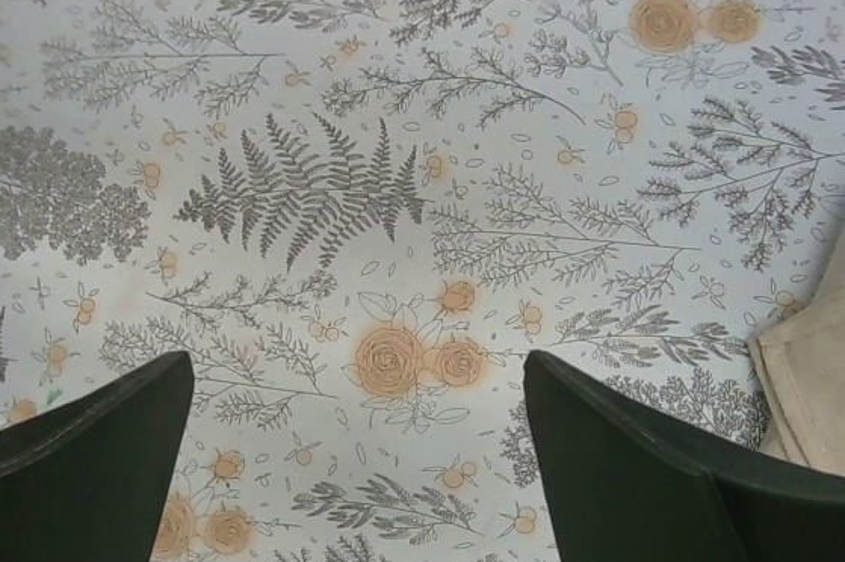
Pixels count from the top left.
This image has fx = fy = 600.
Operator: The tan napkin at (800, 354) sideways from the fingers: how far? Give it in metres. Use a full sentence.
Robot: The off-center distance of the tan napkin at (800, 354) from the gripper centerline is 0.231 metres to the right.
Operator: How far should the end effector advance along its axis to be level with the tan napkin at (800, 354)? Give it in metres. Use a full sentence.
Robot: The gripper's remaining advance to be level with the tan napkin at (800, 354) is 0.092 metres.
